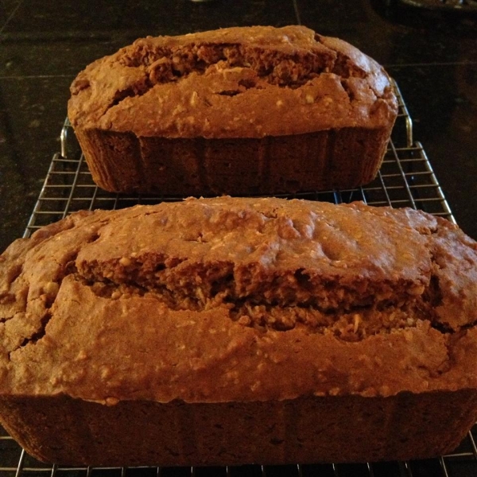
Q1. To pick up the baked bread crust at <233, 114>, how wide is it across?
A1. ~112 millimetres

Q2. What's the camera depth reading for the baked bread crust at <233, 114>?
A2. ~506 millimetres

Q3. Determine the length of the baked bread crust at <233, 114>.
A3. ~220 millimetres

